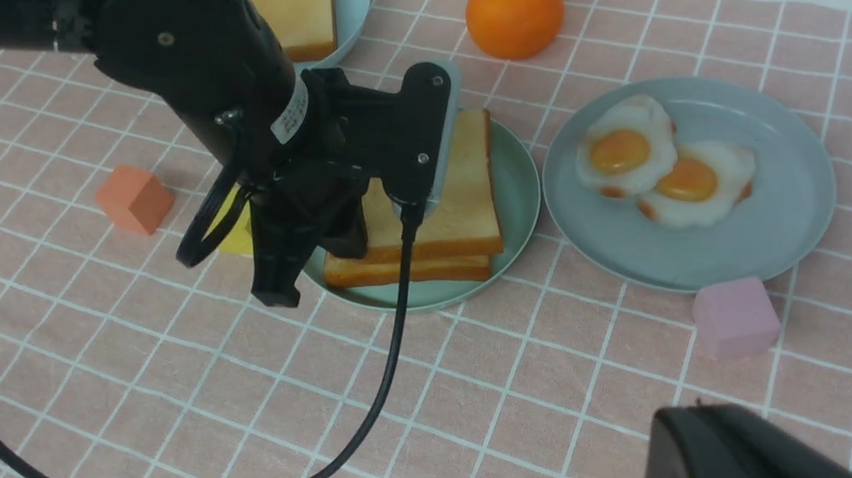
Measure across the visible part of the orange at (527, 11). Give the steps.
Physical size ≈ 7.7 cm
Opposite edges: (465, 11), (564, 11)
Size in the image = 564 - 465 = 99 px
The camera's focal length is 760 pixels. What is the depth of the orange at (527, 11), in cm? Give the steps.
Depth = focal length * physical size / size in the image = 760 * 7.7 / 99 = 59.1 cm
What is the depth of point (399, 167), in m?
0.362
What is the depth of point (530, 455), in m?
0.454
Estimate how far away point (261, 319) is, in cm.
53.7
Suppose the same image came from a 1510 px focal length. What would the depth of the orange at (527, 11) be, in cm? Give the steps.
Depth = focal length * physical size / size in the image = 1510 * 7.7 / 99 = 117.4 cm
